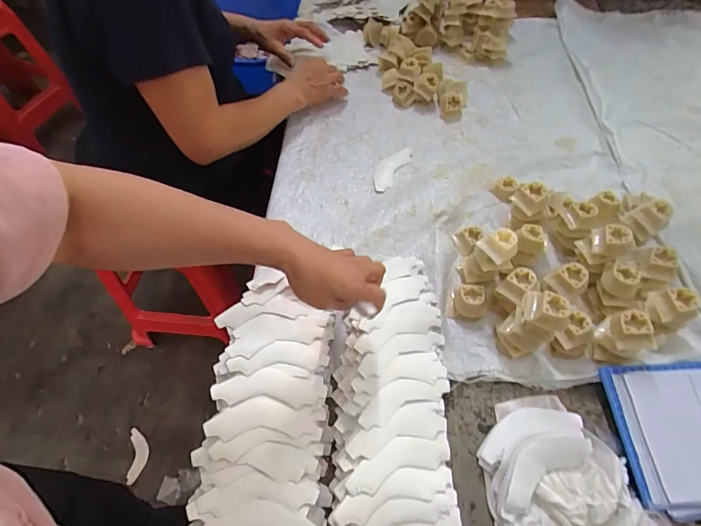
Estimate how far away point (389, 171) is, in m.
0.72
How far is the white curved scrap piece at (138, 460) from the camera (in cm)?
108.0
